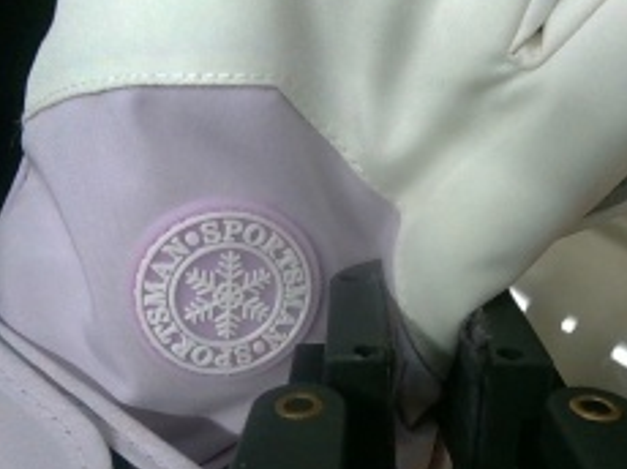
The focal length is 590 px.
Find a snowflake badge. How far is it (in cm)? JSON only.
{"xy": [224, 287], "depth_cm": 8.5}
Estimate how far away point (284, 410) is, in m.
0.068
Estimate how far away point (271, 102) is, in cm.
8.3
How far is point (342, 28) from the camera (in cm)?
8.4
